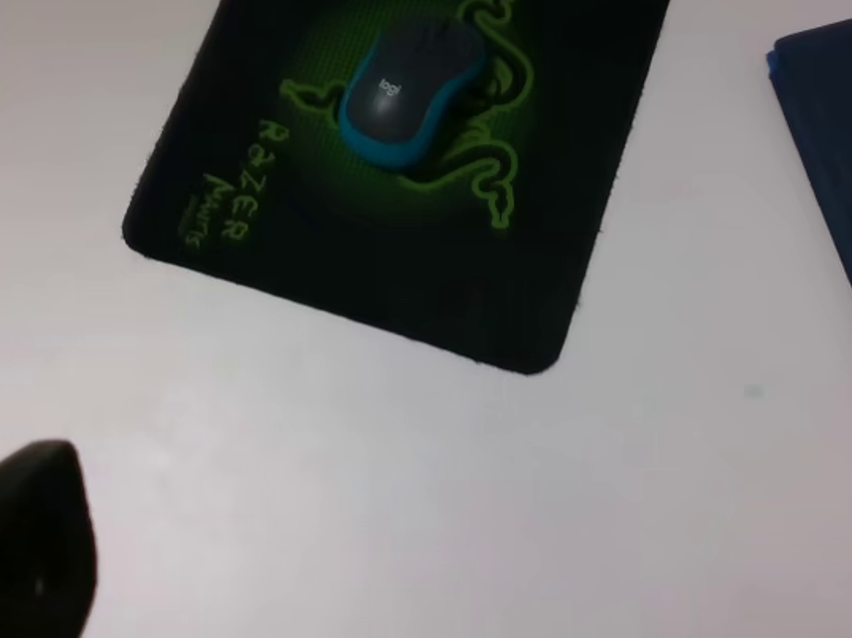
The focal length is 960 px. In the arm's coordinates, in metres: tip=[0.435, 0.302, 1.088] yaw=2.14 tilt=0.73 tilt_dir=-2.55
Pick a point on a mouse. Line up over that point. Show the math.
Mouse: pixel (421, 59)
Where the gripper would land: (473, 568)
Offset right in the image: about -0.021 m
Offset up in the image: about 0.252 m
Image right, in the arm's axes = (cos(yaw), sin(yaw)) = (cos(2.14), sin(2.14)) = (-0.539, 0.842)
Image up, in the arm's axes = (-sin(yaw), cos(yaw)) = (-0.842, -0.539)
Move = offset right * image right + offset up * image up = -0.021 * (-0.539, 0.842) + 0.252 * (-0.842, -0.539) = (-0.201, -0.154) m
Target = tip + move = (0.435, 0.302) + (-0.201, -0.154) = (0.234, 0.148) m
Length of the move = sqrt((-0.201)^2 + (-0.154)^2) = 0.253 m
Already lined up (within 0.02 m)? 0.253 >= 0.02, so no
